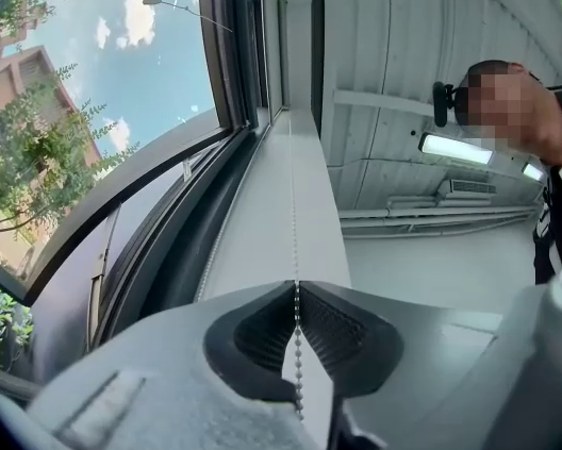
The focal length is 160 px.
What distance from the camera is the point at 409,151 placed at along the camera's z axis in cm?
136.4

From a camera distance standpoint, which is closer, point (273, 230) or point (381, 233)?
point (273, 230)

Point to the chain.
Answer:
[294, 200]

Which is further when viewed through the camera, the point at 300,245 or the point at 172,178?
the point at 172,178

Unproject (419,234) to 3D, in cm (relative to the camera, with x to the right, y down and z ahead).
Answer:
(194.0, 18.9, 182.0)

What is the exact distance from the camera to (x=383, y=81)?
903mm

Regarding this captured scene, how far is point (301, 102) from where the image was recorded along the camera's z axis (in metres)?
0.975

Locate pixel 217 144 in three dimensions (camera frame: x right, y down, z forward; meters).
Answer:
(-0.197, -0.242, 0.437)

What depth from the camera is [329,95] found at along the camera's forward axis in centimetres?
96.1

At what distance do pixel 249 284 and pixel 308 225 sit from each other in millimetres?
144

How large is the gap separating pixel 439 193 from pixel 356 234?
135.4cm

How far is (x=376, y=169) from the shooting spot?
1602mm

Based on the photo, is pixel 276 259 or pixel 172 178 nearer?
pixel 276 259

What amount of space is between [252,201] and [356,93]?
4.348 ft

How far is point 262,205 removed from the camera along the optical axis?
34.2 cm

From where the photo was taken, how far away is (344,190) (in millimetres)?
1900

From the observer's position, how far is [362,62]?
2.702 feet

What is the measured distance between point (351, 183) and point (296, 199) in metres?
1.728
